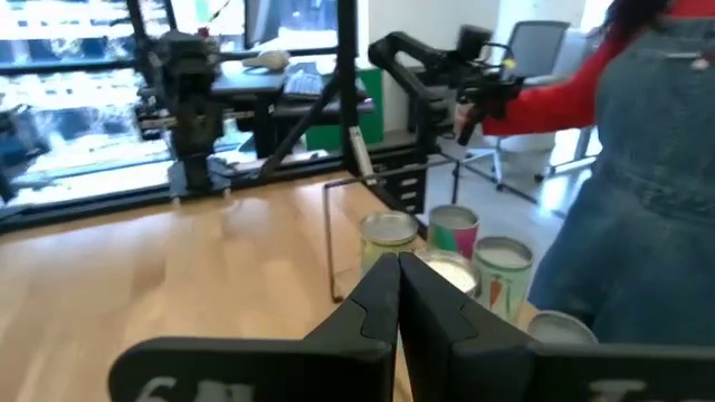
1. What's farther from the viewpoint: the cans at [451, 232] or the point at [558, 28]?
the point at [558, 28]
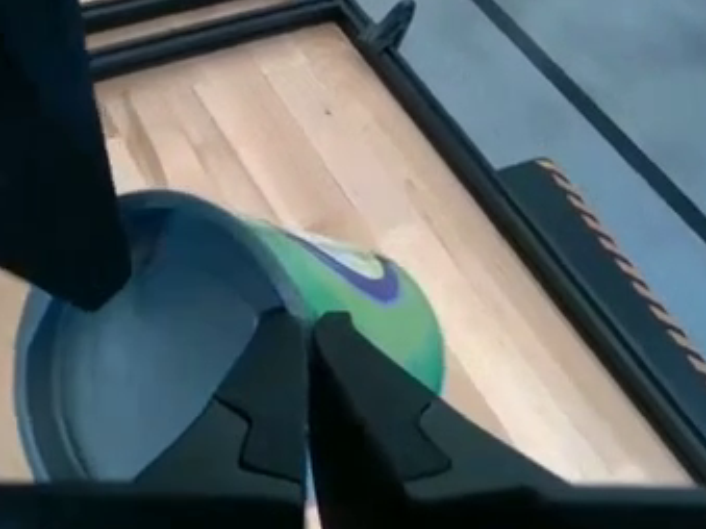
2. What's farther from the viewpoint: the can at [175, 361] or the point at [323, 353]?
the can at [175, 361]
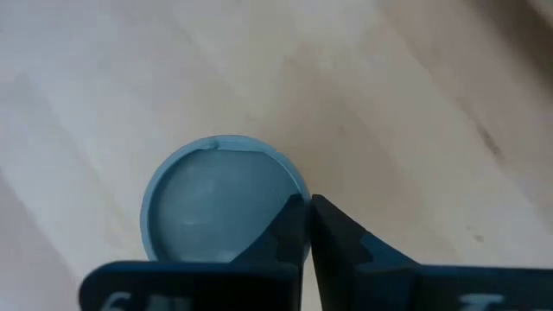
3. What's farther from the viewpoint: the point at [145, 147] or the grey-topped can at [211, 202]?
the point at [145, 147]
